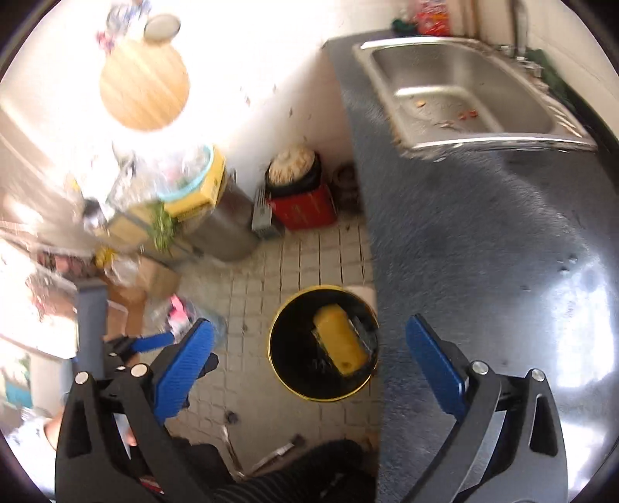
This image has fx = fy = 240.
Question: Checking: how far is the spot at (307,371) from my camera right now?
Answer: It's 62 cm away.

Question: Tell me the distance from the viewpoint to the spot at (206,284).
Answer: Approximately 134 cm.

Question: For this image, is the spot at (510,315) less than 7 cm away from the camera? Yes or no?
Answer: No

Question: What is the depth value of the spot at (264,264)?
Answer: The camera is 125 cm from the spot at (264,264).

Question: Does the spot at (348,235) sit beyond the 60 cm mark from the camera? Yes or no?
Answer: Yes

